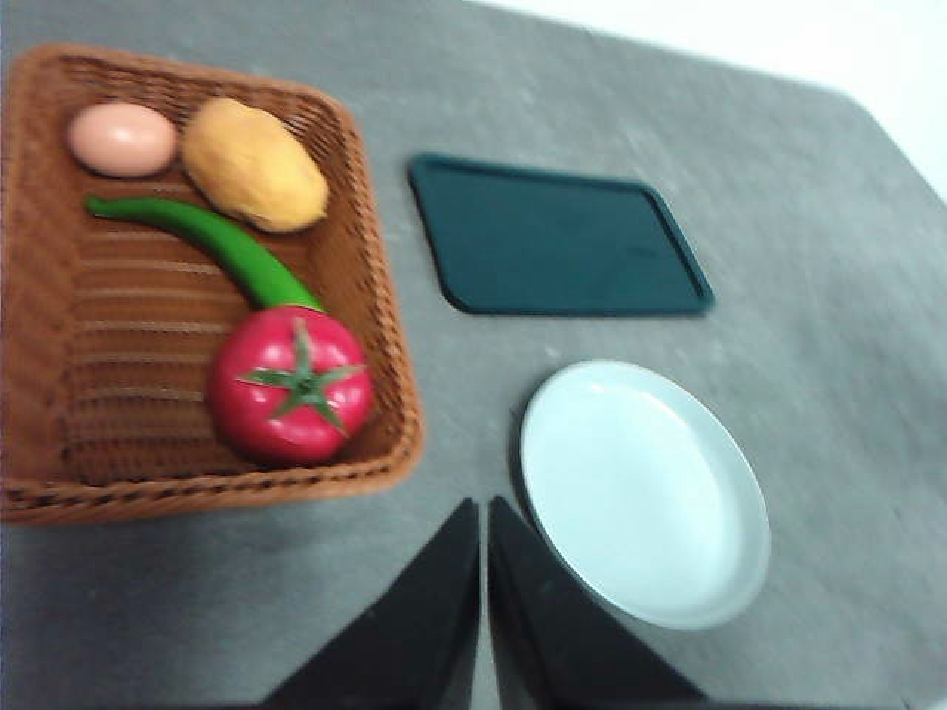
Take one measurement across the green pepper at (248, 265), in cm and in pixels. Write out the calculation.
Actual size ≈ 13.1 cm
Opposite edges: (127, 198), (320, 305)
Apparent size = √((320 − 127)² + (305 − 198)²) = 221 px
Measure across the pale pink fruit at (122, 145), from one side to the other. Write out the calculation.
Actual size ≈ 4.3 cm
Opposite edges: (122, 102), (122, 178)
Apparent size = 178 − 102 = 76 px
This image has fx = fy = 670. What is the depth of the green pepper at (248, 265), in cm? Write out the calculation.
Distance from the camera = focal length × actual size ÷ apparent size = 670 × 13.1 ÷ 221 = 39.7 cm
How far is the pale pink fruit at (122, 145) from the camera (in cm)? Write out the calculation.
Distance from the camera = focal length × actual size ÷ apparent size = 670 × 4.3 ÷ 76 = 37.9 cm
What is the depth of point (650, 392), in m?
0.51
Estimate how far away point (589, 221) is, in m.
0.61
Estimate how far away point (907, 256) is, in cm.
84.3
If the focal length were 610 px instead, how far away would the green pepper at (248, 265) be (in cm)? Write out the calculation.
Distance from the camera = focal length × actual size ÷ apparent size = 610 × 13.1 ÷ 221 = 36.2 cm
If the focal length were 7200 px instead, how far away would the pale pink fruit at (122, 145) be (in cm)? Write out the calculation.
Distance from the camera = focal length × actual size ÷ apparent size = 7200 × 4.3 ÷ 76 = 407.4 cm
